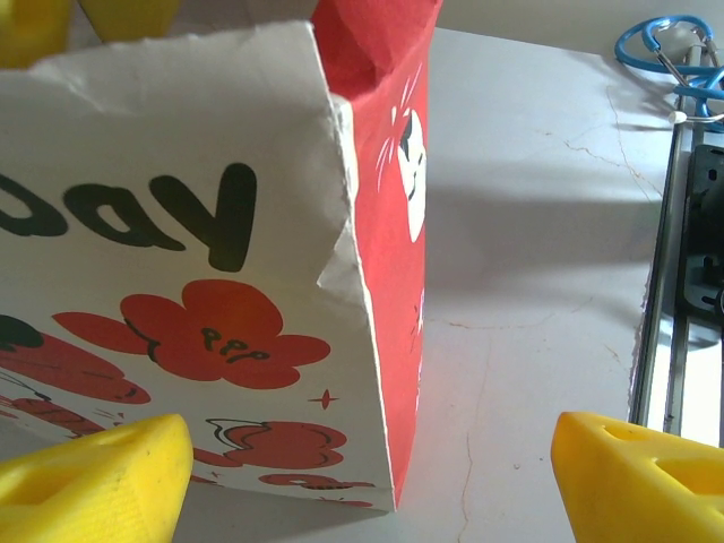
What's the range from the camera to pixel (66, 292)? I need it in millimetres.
Maybe 82 millimetres.
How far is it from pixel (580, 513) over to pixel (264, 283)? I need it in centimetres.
The distance is about 7.3 centimetres.
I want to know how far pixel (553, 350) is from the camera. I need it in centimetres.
I'd estimate 30.6 centimetres.
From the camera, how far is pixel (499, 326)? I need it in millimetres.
319 millimetres or so.
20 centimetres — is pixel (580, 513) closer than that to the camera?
yes
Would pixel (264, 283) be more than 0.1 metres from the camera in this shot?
no
